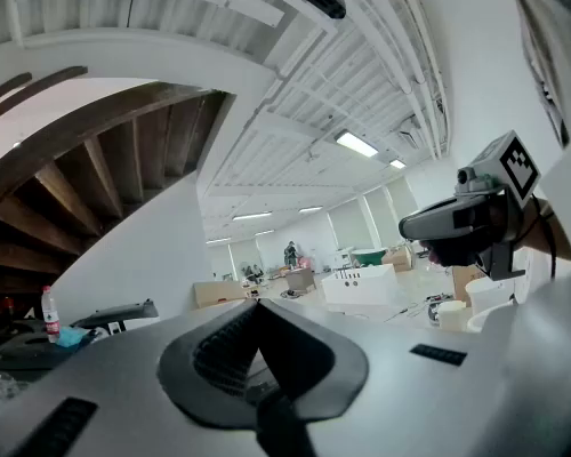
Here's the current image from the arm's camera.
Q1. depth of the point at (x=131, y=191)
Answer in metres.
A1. around 1.168 m

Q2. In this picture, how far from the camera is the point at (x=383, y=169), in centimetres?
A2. around 457.2 cm

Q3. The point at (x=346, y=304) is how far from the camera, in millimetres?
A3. around 3545 mm

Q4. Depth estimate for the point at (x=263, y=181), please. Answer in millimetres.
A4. around 3254 mm

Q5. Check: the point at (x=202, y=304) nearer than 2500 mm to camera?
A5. yep

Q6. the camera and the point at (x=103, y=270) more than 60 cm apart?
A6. yep

